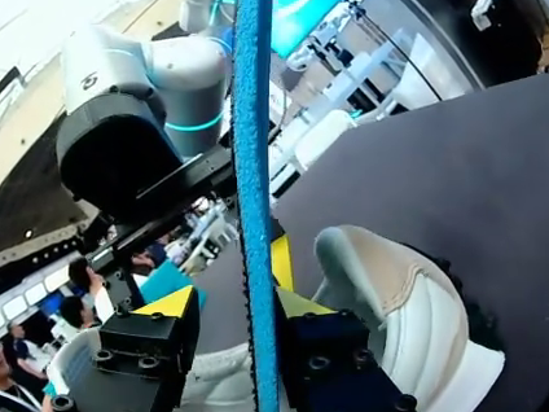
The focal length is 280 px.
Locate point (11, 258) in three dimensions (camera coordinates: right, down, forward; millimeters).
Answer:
(-6487, 1548, 4399)

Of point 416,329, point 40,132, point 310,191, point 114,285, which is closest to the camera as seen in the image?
point 416,329

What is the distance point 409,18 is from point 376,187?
1.663m

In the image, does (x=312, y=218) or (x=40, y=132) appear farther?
(x=40, y=132)

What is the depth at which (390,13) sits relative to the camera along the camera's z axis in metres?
2.013

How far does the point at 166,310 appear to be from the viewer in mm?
96

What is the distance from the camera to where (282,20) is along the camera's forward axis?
4.241 ft

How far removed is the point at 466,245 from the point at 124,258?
26.4cm

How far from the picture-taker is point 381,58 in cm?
196.5

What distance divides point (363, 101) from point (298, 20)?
227.3cm

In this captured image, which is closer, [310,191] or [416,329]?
[416,329]

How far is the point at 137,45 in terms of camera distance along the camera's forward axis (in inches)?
9.87

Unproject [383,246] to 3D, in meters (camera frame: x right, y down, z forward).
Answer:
(0.042, 0.016, 0.099)

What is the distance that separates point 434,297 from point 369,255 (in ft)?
0.107

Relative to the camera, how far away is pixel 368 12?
2407mm

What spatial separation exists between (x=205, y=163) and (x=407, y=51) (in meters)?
2.594

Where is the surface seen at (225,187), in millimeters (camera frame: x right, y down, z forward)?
(-32, -12, 178)

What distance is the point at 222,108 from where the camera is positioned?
34.7 cm

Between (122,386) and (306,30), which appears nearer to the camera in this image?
(122,386)

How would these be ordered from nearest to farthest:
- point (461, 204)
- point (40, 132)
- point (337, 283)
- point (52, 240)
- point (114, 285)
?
point (337, 283), point (114, 285), point (461, 204), point (40, 132), point (52, 240)

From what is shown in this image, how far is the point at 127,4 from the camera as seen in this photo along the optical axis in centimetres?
405.9

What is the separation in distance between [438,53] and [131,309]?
6.608 ft

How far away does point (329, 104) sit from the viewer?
6.375ft
